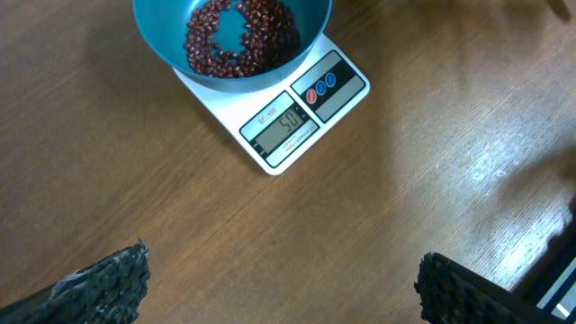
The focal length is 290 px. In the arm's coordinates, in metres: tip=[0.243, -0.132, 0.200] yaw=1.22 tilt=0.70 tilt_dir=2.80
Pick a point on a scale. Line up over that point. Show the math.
Scale: pixel (276, 118)
Spot straight below the gripper: (288, 244)
Gap right in the picture ≈ -0.014 m
Gap up in the picture ≈ 0.130 m
Picture right, in the arm's axes = (cos(yaw), sin(yaw)) = (cos(1.22), sin(1.22)) = (0.344, 0.939)
Picture up, in the arm's axes = (-sin(yaw), cos(yaw)) = (-0.939, 0.344)
Move = gap right * picture right + gap up * picture up = -0.014 * (0.344, 0.939) + 0.130 * (-0.939, 0.344) = (-0.127, 0.032) m
Target = tip + move = (0.243, -0.132) + (-0.127, 0.032) = (0.116, -0.100) m
Length of the move = sqrt((-0.127)^2 + 0.032^2) = 0.131 m
Lined up already (within 0.02 m)? 0.131 >= 0.02, so no
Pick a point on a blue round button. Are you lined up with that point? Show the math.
Blue round button: pixel (330, 77)
Spot straight below the gripper: (288, 244)
Gap right in the picture ≈ 0.044 m
Gap up in the picture ≈ 0.179 m
Picture right, in the arm's axes = (cos(yaw), sin(yaw)) = (cos(1.22), sin(1.22)) = (0.344, 0.939)
Picture up, in the arm's axes = (-sin(yaw), cos(yaw)) = (-0.939, 0.344)
Move = gap right * picture right + gap up * picture up = 0.044 * (0.344, 0.939) + 0.179 * (-0.939, 0.344) = (-0.153, 0.103) m
Target = tip + move = (0.243, -0.132) + (-0.153, 0.103) = (0.090, -0.029) m
Length of the move = sqrt((-0.153)^2 + 0.103^2) = 0.184 m
Lined up (within 0.02 m)? 0.184 >= 0.02, so no
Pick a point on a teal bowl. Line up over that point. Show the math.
Teal bowl: pixel (163, 14)
Spot straight below the gripper: (288, 244)
Gap right in the picture ≈ -0.121 m
Gap up in the picture ≈ 0.211 m
Picture right, in the arm's axes = (cos(yaw), sin(yaw)) = (cos(1.22), sin(1.22)) = (0.344, 0.939)
Picture up, in the arm's axes = (-sin(yaw), cos(yaw)) = (-0.939, 0.344)
Move = gap right * picture right + gap up * picture up = -0.121 * (0.344, 0.939) + 0.211 * (-0.939, 0.344) = (-0.240, -0.041) m
Target = tip + move = (0.243, -0.132) + (-0.240, -0.041) = (0.003, -0.173) m
Length of the move = sqrt((-0.240)^2 + (-0.041)^2) = 0.243 m
Lined up already (within 0.02 m)? 0.243 >= 0.02, so no
